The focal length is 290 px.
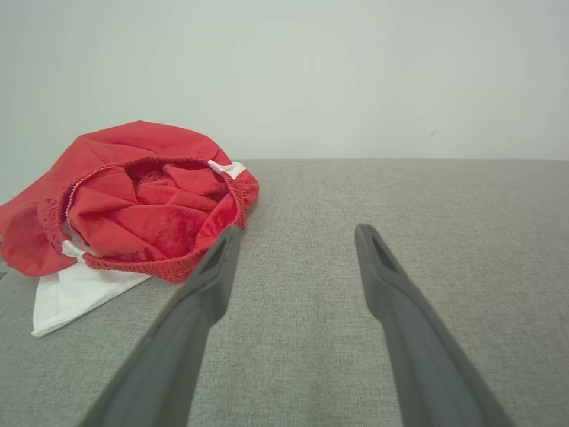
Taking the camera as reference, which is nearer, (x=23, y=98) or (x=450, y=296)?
(x=450, y=296)

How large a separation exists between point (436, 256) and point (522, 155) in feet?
1.910

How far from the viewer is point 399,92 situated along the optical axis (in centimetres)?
59.2

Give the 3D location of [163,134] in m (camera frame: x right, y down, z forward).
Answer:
(-0.144, -0.094, 0.350)

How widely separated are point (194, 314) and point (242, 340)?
146mm

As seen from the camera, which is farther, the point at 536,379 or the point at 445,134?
the point at 445,134

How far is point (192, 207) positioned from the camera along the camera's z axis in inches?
10.61

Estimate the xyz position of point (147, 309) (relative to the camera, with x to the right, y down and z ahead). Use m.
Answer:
(-0.110, 0.078, 0.230)

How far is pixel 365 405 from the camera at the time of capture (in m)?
0.168

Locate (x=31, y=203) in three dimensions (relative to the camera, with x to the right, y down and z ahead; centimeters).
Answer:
(-26.8, -1.1, 30.6)

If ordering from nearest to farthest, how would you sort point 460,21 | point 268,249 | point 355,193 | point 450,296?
point 450,296 → point 268,249 → point 355,193 → point 460,21

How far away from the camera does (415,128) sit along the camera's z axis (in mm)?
624

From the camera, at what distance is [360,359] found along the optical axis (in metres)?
0.188

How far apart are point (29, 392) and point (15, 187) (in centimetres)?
82.0

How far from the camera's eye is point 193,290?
0.080 m

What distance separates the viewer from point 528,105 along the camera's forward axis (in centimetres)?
58.1

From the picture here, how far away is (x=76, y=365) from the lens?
0.197 meters

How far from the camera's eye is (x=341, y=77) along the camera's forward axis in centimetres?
58.7

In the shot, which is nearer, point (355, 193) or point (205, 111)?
point (355, 193)

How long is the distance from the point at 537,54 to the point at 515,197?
16.44 inches

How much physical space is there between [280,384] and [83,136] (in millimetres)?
332

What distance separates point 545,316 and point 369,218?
0.166 metres

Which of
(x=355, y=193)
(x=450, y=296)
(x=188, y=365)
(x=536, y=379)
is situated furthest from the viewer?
(x=355, y=193)
